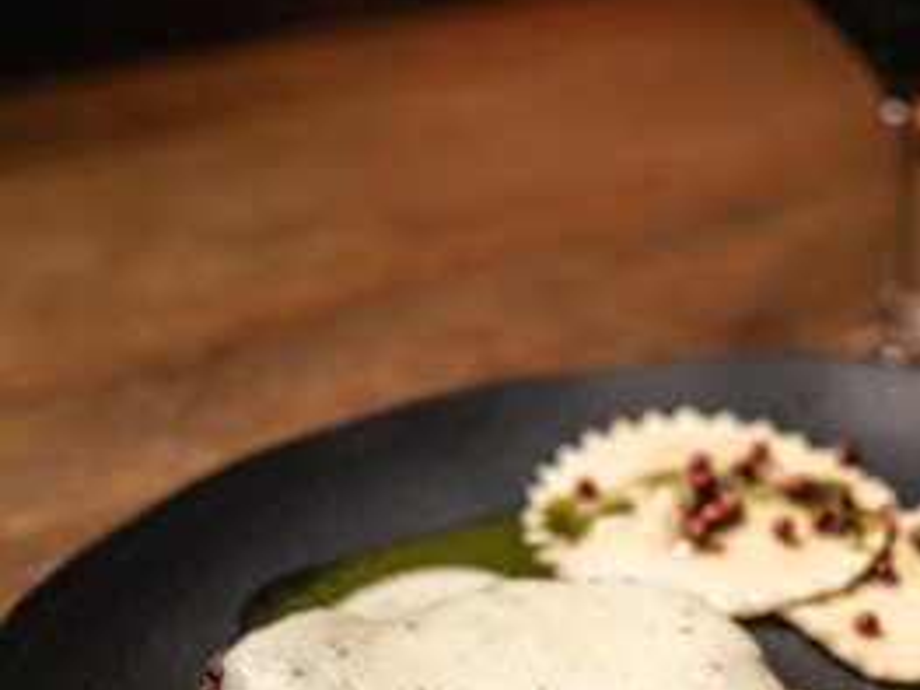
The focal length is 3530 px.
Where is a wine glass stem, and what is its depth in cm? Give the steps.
Location: (914, 232)
Edge pixels: (914, 362), (918, 96)
Size in the image = sqrt((918 - 914)^2 + (362 - 96)^2) = 266 px
True size: about 7.5 cm
Depth = focal length * true size / size in the image = 3530 * 7.5 / 266 = 99.5 cm
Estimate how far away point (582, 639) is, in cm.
71.9
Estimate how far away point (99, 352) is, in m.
1.033
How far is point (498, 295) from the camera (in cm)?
109.9
